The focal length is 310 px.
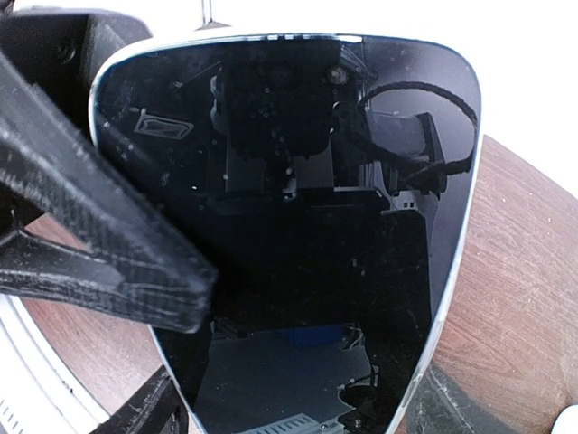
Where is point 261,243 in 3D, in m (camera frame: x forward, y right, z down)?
(0.060, -0.006, 0.006)

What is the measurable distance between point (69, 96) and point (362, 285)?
100mm

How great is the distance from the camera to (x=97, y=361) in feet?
0.819

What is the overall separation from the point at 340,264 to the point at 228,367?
4.1 cm

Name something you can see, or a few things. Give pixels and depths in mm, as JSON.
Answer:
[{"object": "phone", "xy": [298, 226], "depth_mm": 59}]

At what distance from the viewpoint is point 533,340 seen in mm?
295

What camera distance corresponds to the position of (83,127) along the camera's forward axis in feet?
0.259

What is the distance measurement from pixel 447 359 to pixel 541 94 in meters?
0.504

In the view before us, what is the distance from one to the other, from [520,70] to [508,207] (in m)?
0.263

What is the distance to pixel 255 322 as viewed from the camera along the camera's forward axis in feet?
0.221

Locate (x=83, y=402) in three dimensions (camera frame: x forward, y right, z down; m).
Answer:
(0.221, -0.216, 0.193)

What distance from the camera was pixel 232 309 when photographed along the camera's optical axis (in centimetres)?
6.6

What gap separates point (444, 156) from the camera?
5.3 centimetres

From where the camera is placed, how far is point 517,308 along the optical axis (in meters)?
0.320

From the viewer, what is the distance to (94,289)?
1.93 inches

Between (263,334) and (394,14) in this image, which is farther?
(394,14)

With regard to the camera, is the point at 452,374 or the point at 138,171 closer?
the point at 138,171

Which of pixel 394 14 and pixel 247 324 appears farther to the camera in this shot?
pixel 394 14
